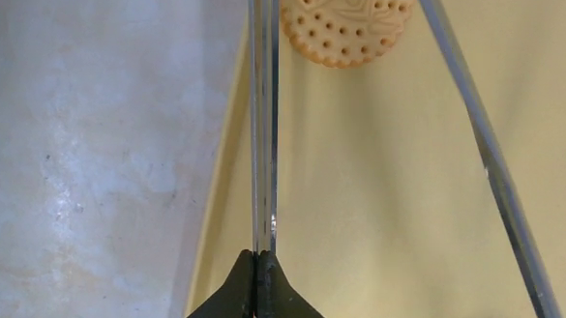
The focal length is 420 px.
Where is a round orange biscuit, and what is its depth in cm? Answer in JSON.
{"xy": [345, 12], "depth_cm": 14.3}
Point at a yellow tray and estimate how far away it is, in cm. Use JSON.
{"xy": [394, 253], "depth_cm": 18.1}
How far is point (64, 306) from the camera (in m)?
0.187
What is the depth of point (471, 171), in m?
0.171
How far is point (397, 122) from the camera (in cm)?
16.4
